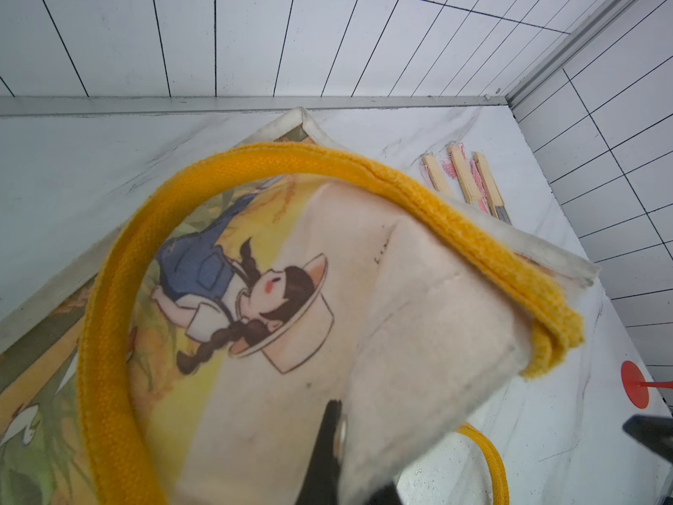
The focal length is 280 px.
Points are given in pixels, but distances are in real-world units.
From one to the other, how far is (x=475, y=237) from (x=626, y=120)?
704 millimetres

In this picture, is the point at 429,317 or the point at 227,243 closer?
the point at 429,317

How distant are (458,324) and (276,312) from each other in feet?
0.250

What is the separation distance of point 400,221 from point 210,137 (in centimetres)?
30.8

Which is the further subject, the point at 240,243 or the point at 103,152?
the point at 103,152

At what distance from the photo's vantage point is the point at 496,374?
7.1 cm

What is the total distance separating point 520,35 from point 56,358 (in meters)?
0.739

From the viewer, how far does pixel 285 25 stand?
12.65 inches

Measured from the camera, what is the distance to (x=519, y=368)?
0.236 feet

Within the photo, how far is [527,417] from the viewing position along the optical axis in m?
0.380

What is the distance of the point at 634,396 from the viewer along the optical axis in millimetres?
482

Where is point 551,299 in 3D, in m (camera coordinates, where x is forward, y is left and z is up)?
(0.070, -0.055, -0.011)

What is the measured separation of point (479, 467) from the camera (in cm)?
33.1

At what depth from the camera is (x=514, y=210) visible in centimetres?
51.3

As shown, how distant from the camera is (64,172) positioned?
0.270 metres

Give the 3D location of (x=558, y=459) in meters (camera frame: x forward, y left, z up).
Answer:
(0.379, -0.305, -0.266)

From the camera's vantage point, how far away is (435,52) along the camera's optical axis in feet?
1.461

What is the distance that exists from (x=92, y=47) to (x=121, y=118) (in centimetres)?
5.8

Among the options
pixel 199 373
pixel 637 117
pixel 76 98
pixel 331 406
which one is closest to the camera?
pixel 331 406

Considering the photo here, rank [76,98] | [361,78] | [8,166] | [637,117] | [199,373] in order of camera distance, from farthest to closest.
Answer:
[637,117] → [361,78] → [76,98] → [8,166] → [199,373]

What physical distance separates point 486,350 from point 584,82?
2.477ft

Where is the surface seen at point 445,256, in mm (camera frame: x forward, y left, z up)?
(87, -34, -1)

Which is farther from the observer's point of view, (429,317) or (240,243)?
(240,243)
